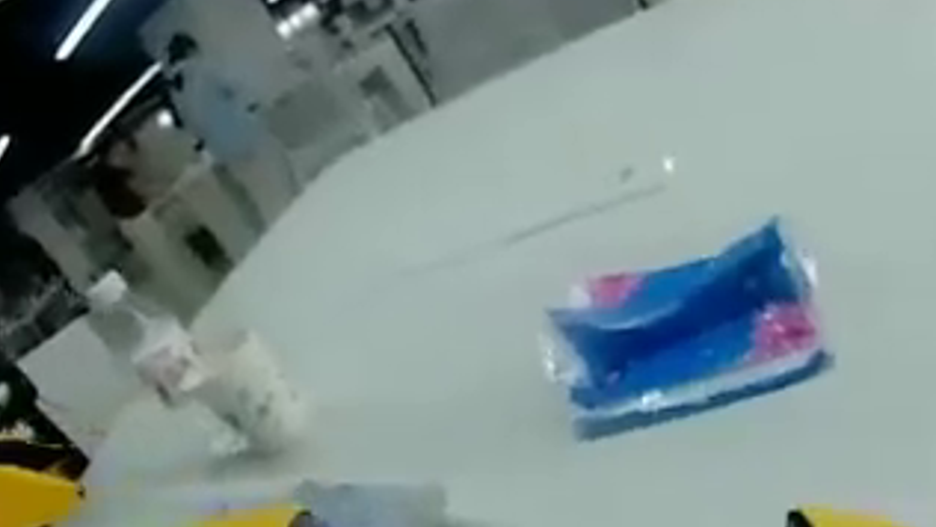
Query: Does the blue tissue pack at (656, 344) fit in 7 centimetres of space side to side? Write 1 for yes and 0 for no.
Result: 0
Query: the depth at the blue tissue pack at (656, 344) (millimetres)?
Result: 308
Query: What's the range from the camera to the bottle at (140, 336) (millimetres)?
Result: 406
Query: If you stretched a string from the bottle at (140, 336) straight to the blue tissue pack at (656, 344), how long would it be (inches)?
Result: 14.8
